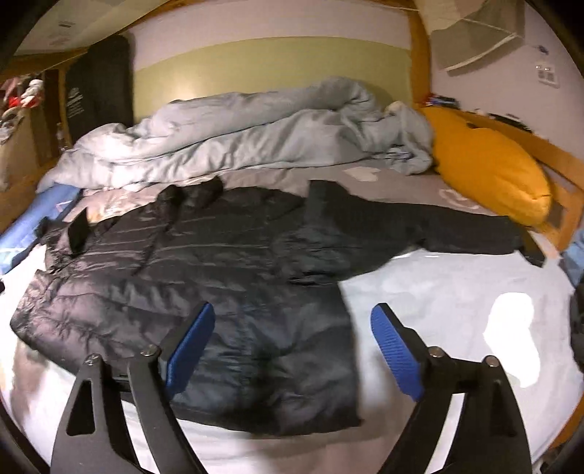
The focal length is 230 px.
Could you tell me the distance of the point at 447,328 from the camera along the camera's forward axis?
19.7 centimetres

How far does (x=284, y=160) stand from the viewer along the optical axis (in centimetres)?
66.5

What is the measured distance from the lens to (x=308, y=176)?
60.8 cm

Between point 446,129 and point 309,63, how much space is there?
0.68 metres

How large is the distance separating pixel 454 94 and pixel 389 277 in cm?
103.3

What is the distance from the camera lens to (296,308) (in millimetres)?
197

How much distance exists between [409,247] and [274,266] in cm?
20.7

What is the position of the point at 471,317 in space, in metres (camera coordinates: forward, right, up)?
(0.197, 0.220, -0.091)

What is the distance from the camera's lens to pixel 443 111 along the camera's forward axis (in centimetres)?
59.2

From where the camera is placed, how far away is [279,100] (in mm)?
651

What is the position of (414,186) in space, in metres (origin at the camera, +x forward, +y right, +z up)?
(0.534, 0.337, 0.157)

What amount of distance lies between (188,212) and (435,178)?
71.3 cm

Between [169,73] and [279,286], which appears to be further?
[169,73]

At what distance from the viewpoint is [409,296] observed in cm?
24.4

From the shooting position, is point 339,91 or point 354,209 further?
point 339,91

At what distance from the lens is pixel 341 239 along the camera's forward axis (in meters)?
0.28

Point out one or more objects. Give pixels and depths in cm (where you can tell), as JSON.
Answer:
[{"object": "crumpled grey duvet", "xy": [238, 135], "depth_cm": 64.4}, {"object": "orange pillow", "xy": [489, 163]}, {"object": "bed sheet", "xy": [457, 291], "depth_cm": 23.5}, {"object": "black puffer jacket", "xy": [234, 276], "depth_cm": 27.9}]

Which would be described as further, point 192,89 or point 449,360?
point 192,89
